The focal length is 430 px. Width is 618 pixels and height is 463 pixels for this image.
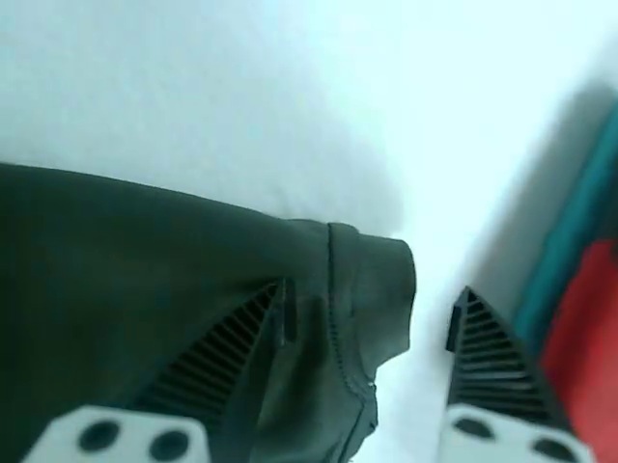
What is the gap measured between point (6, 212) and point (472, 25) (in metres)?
0.146

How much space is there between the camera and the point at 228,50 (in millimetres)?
129

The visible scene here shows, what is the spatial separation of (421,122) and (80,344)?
12.4cm

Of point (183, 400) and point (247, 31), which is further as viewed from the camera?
point (247, 31)

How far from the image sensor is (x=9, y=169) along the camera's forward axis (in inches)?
5.11

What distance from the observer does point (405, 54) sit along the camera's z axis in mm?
131

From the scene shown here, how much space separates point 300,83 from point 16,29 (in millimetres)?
84

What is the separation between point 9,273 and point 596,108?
0.600 ft

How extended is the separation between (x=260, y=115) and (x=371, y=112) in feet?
0.112

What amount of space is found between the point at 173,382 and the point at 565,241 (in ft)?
0.380

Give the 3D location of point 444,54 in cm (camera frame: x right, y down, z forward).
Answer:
(3.8, -5.3, 13.1)

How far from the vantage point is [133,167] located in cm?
13.6

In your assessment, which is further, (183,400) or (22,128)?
(22,128)

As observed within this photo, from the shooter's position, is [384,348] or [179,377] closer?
[179,377]

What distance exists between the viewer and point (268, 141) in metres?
0.136

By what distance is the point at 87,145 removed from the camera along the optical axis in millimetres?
134

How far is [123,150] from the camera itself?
134 millimetres

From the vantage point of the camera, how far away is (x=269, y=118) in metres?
0.134

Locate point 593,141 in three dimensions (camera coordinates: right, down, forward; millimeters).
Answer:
(87, -29, 138)

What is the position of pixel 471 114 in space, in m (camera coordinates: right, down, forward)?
(0.047, -0.037, 0.136)

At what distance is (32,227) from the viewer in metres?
0.126
